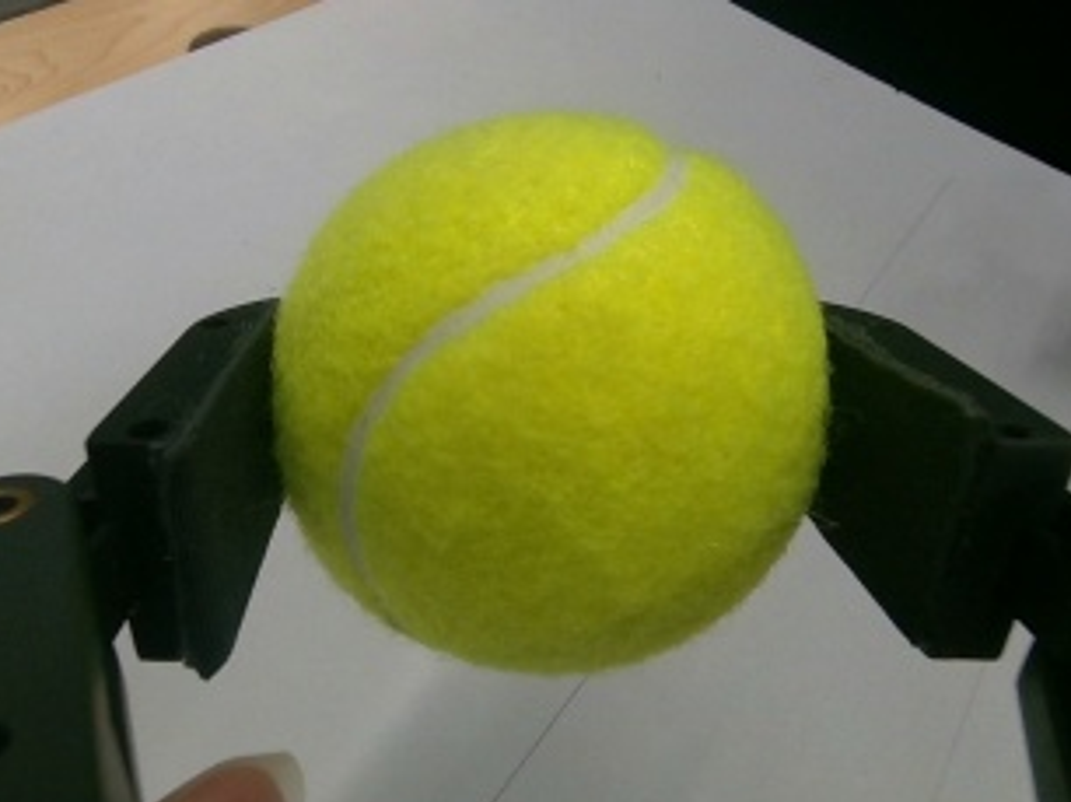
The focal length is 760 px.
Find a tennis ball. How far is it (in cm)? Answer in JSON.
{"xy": [547, 341], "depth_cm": 7.6}
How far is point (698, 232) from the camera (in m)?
0.081
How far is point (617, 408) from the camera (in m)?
0.077
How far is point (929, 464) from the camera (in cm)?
8.3
